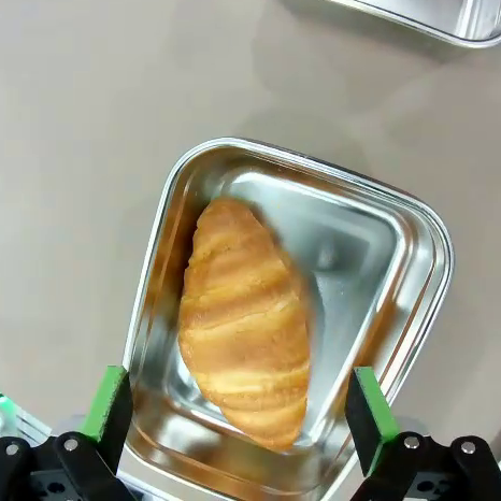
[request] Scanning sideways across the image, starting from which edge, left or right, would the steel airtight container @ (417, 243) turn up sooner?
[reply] right
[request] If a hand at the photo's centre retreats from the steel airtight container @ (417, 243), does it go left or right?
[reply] left
